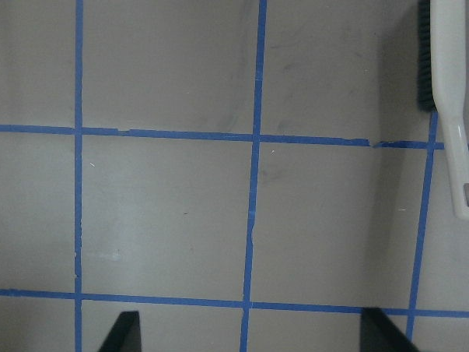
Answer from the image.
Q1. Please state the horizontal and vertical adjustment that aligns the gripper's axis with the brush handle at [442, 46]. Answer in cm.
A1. It's 24.6 cm to the right and 19.9 cm up.

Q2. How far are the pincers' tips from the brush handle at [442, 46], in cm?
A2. It's 42.1 cm.

